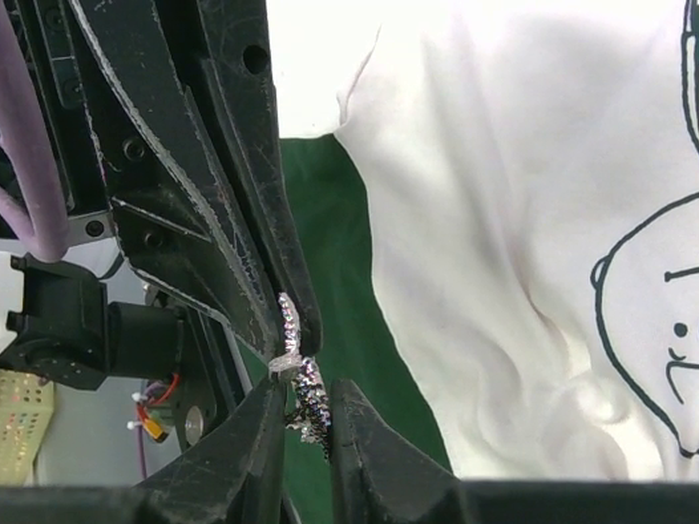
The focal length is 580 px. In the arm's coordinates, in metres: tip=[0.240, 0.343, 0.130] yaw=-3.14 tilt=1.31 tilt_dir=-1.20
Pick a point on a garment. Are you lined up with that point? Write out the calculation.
Garment: at (618, 153)
Where the gripper would land, going straight down: (552, 412)
Offset right in the image ≈ 0.035 m
Offset up in the image ≈ 0.094 m
Image right, in the arm's axes = (cos(yaw), sin(yaw)) = (cos(-3.14), sin(-3.14)) = (-1.000, -0.002)
Image up, in the arm's axes = (-sin(yaw), cos(yaw)) = (0.002, -1.000)
Move = offset right × image right + offset up × image up = 0.035 × (-1.000, -0.002) + 0.094 × (0.002, -1.000) = (-0.035, -0.094) m
Target = tip + move = (0.240, 0.343) + (-0.035, -0.094) = (0.205, 0.249) m
Distance to move = √((-0.035)² + (-0.094)²) = 0.100 m
Lined up (within 0.02 m)? 0.100 ≥ 0.02, so no
